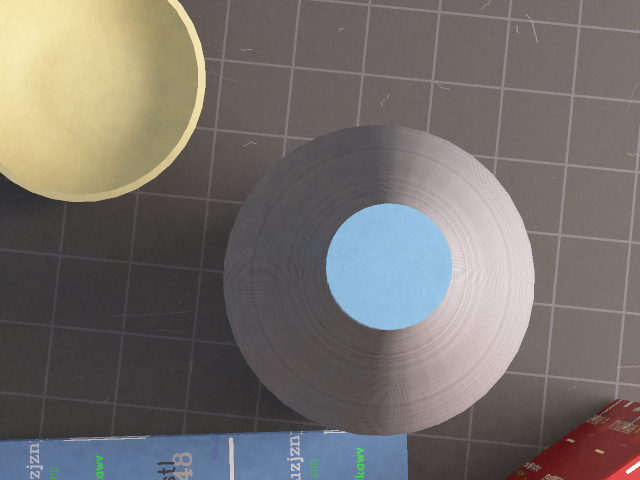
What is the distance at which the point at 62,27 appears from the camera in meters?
0.727

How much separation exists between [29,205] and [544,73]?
222mm

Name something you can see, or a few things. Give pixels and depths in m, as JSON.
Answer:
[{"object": "bowl", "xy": [95, 93], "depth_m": 0.726}]

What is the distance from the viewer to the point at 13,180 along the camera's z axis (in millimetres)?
700

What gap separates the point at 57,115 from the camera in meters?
0.725

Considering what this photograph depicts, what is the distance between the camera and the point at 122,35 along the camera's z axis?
0.727 m

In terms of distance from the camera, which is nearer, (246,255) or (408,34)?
(246,255)

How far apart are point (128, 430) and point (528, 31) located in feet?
0.773

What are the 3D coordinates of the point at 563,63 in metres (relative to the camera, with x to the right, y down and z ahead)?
(0.102, -0.074, 0.730)

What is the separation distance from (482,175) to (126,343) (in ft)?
0.898

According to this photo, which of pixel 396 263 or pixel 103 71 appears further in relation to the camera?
pixel 103 71

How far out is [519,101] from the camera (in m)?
0.729

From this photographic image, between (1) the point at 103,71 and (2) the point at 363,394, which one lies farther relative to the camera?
(1) the point at 103,71

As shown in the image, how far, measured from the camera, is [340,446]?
27.72 inches

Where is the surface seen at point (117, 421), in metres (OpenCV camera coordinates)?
(-0.084, 0.075, 0.721)

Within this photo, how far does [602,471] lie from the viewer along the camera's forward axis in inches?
22.84

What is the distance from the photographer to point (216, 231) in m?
0.726

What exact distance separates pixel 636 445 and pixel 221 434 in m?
0.200
